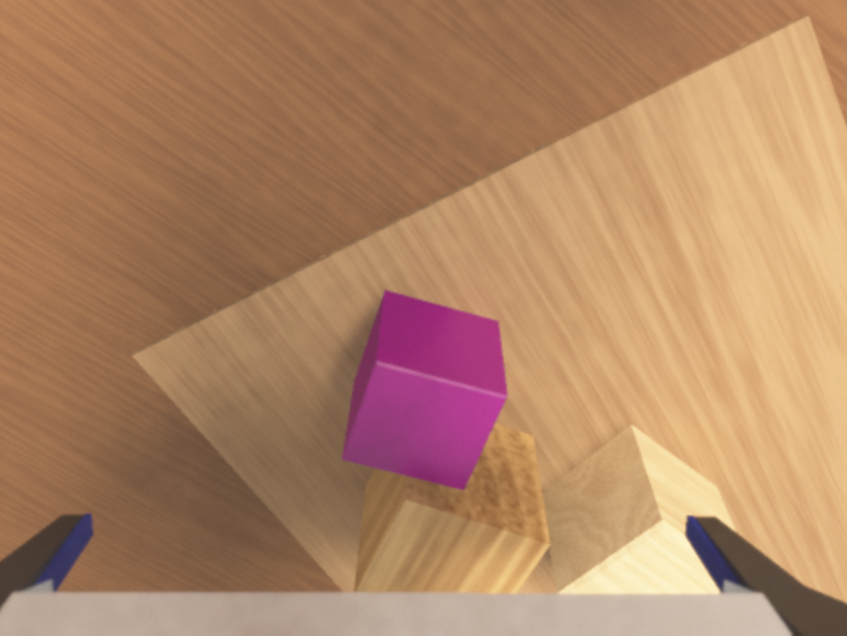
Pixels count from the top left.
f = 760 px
Should the end effector go left or right so it's aligned with the cube at (630, 521)?
=> right
Should the end effector go left or right so it's aligned with the cube at (456, 526)?
=> right
Should the end effector go left or right so it's aligned with point (264, 159)?
=> left
How far from the camera would you say the cube at (630, 521) is? (in millimeters)
=> 218 mm
